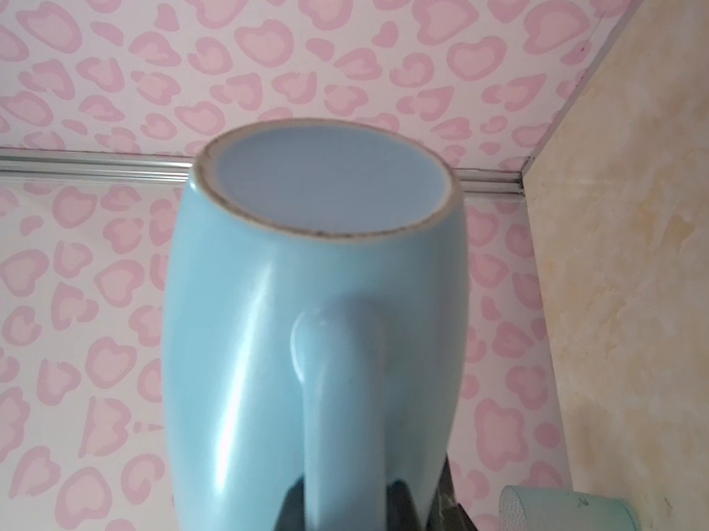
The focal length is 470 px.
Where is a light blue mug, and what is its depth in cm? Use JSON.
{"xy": [314, 309], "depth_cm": 8.6}
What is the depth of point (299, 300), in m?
0.086
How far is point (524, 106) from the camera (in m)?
0.664
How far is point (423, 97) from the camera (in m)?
0.654
